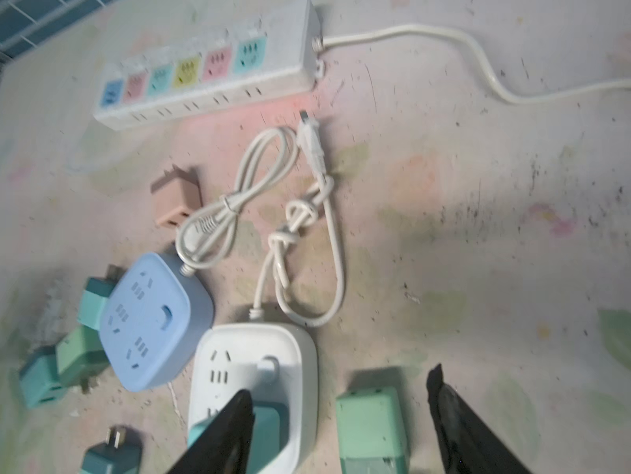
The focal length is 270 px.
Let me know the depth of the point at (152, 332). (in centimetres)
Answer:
Around 25.4 cm
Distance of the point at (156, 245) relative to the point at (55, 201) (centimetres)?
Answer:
Around 26.4 cm
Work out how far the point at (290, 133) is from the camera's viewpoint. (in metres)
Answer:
Around 0.278 m
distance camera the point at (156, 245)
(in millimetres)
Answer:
Around 331 mm
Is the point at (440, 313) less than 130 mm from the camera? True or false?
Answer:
False
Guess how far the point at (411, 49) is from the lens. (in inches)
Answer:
Around 9.6 in
